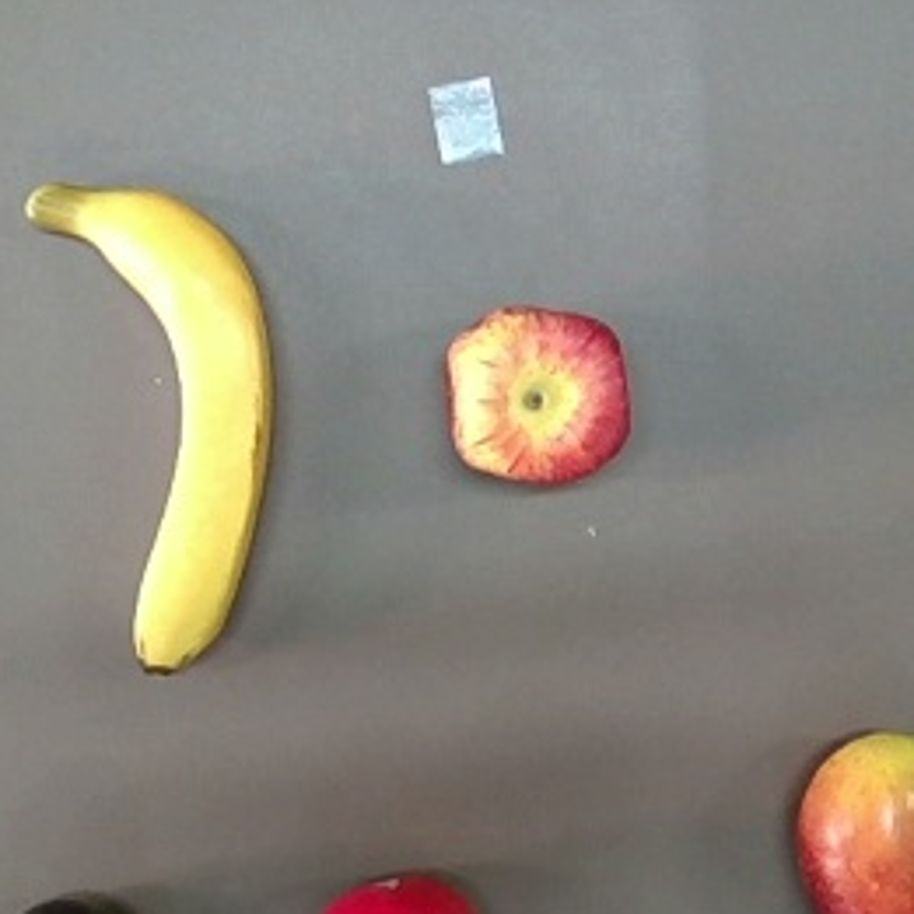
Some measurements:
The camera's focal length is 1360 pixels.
(1) Rotate the picture 270 degrees clockwise. Does the banana end up above or below the apple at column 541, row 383?
Solution: below
(2) If someone at the camera is told to take the rightmost of the two, which do they pick, the apple or the banana?
Solution: the apple
